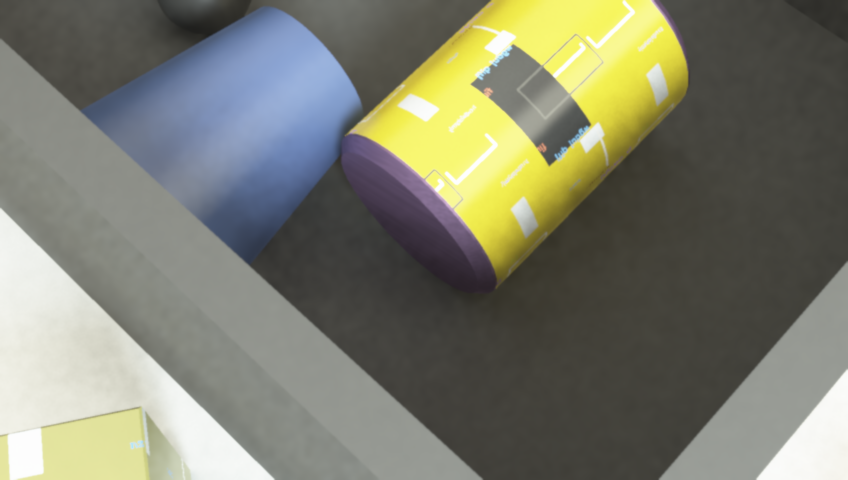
the cup @ column 237, row 125 observed depth (mm): 372
d(the point at column 760, row 345, the can @ column 513, row 129) (mm): 126
3D dist the cup @ column 237, row 125 to the point at column 503, row 155 (mm): 87
the can @ column 513, row 129 observed depth (mm): 368
the point at column 466, row 299 ↔ the point at column 107, row 10 distance (mm): 201
camera depth of the point at column 569, row 293 (mm): 422
